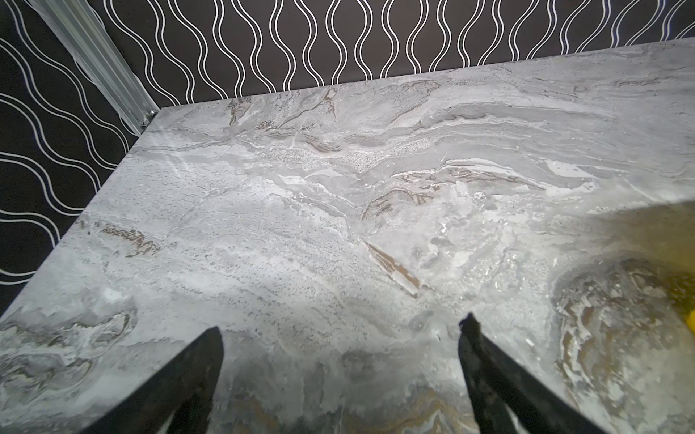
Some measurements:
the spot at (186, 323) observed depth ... 172 mm.
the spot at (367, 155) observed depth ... 266 mm.
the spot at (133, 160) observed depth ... 305 mm.
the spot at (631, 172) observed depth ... 215 mm.
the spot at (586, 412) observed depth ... 123 mm.
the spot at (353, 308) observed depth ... 166 mm.
